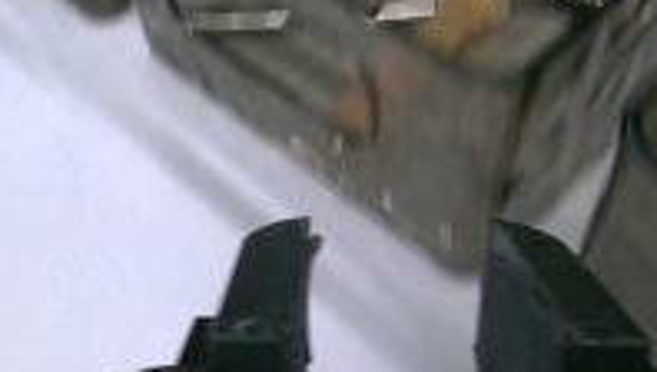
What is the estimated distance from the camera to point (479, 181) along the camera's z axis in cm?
16.3

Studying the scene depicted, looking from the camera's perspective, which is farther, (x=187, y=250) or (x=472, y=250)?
(x=187, y=250)

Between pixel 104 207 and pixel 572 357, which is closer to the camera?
pixel 572 357

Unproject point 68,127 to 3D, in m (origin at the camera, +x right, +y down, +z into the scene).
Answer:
(-0.088, -0.019, 0.245)

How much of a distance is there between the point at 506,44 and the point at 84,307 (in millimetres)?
159

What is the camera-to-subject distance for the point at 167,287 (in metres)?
0.203

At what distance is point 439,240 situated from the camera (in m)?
0.191

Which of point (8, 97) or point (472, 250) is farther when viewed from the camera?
point (8, 97)

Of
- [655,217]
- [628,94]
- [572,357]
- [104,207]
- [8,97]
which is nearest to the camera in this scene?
[572,357]

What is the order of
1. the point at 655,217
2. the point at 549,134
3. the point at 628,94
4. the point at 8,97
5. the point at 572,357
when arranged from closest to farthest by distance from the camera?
the point at 572,357, the point at 655,217, the point at 549,134, the point at 628,94, the point at 8,97

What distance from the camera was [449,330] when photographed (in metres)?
0.187

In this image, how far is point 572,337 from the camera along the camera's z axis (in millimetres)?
71

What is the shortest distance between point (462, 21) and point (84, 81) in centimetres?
13.4

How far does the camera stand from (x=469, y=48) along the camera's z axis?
0.248 meters

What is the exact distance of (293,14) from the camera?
0.172 metres

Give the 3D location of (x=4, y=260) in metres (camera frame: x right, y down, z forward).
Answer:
(-0.096, 0.022, 0.213)

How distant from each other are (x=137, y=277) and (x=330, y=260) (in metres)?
0.055

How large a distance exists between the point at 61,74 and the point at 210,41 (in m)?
0.076

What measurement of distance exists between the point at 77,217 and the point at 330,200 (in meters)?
0.078

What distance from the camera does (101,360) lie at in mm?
191

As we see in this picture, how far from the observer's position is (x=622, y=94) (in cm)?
19.2

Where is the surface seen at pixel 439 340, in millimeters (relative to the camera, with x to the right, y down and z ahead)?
(29, 40, 185)
